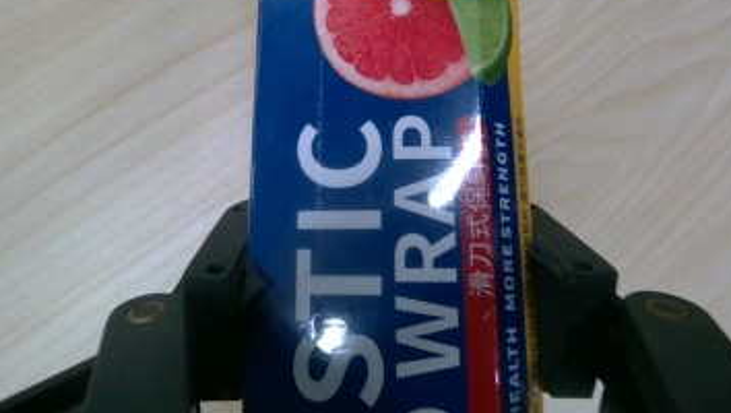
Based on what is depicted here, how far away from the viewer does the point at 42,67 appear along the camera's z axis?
6.01 inches

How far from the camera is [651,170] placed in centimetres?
19.5

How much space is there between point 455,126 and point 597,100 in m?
0.139

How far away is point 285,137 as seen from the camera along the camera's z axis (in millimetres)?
82

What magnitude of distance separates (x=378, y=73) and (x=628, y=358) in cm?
6.1

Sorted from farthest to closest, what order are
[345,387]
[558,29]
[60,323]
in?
[558,29] → [60,323] → [345,387]

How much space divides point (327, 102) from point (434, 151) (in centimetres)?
2.2

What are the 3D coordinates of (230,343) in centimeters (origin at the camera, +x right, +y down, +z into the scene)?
(-2.3, 2.3, 7.4)

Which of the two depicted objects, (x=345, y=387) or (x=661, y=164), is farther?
(x=661, y=164)

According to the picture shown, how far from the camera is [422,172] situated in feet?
0.266

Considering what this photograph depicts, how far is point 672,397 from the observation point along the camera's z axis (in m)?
0.054

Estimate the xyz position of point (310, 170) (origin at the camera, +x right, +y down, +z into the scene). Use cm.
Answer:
(-1.0, -0.7, 8.1)

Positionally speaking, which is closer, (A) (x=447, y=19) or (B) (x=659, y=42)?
(A) (x=447, y=19)

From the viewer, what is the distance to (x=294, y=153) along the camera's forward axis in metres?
0.082

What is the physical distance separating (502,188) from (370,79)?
1.23 inches

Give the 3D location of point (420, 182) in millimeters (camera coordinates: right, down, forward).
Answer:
(10, -4, 81)

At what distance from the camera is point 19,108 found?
0.150 meters

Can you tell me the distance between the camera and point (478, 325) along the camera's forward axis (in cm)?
7.7

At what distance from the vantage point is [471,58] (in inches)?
3.36

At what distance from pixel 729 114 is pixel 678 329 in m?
0.187

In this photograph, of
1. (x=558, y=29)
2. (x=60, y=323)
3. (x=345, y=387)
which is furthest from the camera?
(x=558, y=29)

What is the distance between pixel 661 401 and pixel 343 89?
66 mm

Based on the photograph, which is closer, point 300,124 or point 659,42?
point 300,124
